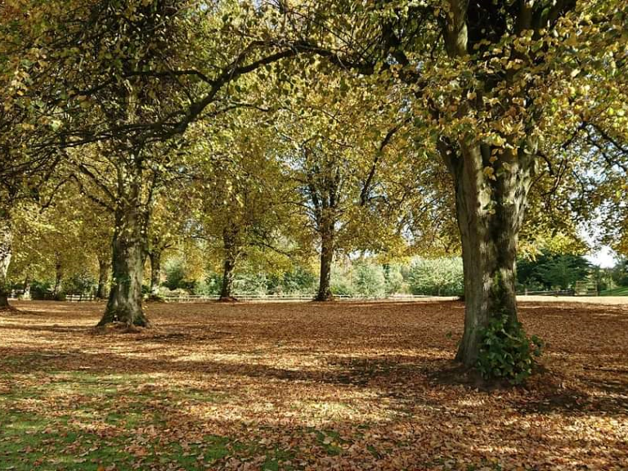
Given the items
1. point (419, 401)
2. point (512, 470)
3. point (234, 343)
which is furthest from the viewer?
point (234, 343)

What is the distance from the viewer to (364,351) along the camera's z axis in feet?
36.4

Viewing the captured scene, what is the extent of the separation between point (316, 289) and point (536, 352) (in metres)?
41.3

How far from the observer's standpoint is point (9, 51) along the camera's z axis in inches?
261

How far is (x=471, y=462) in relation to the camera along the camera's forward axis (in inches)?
186

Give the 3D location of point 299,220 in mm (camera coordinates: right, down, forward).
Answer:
(-890, -983, 28698)

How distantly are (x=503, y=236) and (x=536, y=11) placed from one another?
13.2 feet

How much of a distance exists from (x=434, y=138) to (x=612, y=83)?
6.79 ft

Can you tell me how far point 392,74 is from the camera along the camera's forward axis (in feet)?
23.8

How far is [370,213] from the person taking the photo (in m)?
20.8

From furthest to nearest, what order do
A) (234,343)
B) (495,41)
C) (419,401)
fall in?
1. (234,343)
2. (495,41)
3. (419,401)

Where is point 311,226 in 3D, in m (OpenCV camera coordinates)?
(-0.15, -0.61, 28.45)

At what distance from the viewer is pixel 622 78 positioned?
21.2 feet

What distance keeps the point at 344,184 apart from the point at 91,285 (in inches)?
1272

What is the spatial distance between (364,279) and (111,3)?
4573 centimetres

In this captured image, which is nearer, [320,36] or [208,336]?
[320,36]

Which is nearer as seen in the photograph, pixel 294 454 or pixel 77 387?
pixel 294 454

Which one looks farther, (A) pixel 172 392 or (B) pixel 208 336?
(B) pixel 208 336

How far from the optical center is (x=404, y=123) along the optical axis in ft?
20.6

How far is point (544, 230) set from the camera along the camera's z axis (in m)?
16.7

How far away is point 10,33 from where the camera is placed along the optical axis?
6.92 m

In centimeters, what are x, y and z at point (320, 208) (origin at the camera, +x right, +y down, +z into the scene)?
(50, -182, 2933)

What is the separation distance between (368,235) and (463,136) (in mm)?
16771
